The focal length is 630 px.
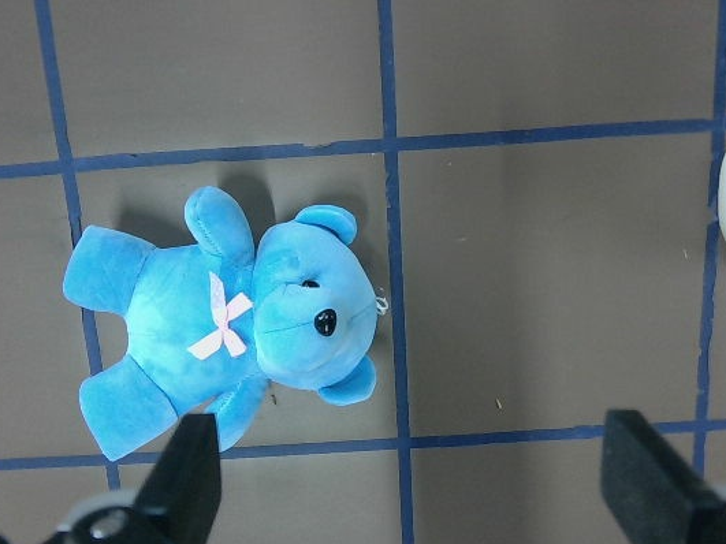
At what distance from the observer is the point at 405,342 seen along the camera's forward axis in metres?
0.48

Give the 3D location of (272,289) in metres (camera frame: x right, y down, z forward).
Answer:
(-0.058, 0.011, 0.407)

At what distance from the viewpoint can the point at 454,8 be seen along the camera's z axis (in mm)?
450

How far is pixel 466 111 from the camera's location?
460mm

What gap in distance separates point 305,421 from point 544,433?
18.7 centimetres

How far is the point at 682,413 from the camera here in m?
0.49

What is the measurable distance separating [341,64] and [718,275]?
322 mm

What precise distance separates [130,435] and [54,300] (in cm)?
13.5

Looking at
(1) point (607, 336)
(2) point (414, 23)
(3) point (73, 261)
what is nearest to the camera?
(3) point (73, 261)

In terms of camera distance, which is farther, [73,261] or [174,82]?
[174,82]

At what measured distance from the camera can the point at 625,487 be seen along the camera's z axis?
0.435 ft

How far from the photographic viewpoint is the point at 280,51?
1.489 feet

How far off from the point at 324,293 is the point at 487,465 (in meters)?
0.21

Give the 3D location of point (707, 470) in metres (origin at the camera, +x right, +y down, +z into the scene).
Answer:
(0.271, 0.157, 0.498)

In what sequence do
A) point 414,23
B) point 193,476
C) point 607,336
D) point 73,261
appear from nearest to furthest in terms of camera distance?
point 193,476 < point 73,261 < point 414,23 < point 607,336

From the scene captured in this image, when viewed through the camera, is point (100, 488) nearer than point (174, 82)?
No

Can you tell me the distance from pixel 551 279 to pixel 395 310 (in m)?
0.12

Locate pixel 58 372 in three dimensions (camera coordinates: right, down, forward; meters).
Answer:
(-0.235, 0.078, 0.486)

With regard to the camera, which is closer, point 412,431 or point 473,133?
point 473,133

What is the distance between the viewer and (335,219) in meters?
0.44

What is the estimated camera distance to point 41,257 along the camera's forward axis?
473mm

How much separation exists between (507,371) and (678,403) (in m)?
0.14

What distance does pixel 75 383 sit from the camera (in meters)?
0.49
